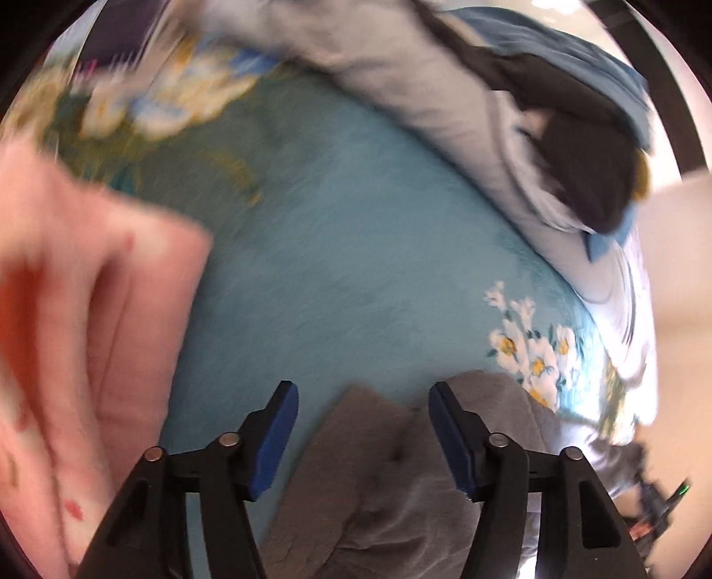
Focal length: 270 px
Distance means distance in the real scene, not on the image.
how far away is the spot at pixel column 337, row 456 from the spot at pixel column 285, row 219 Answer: The vector from the spot at pixel column 285, row 219 to the spot at pixel column 337, row 456 has a length of 14.0 centimetres.
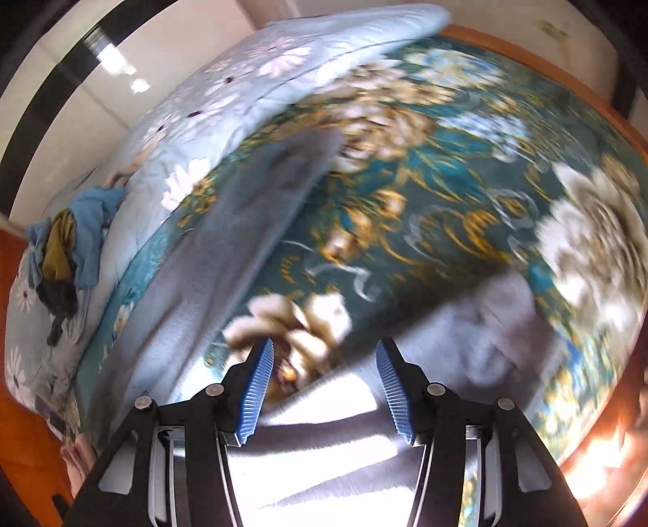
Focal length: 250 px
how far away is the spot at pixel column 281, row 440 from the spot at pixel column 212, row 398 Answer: The vector from the spot at pixel column 212, row 398 to the spot at pixel column 281, row 440 has a length of 17.1 centimetres.
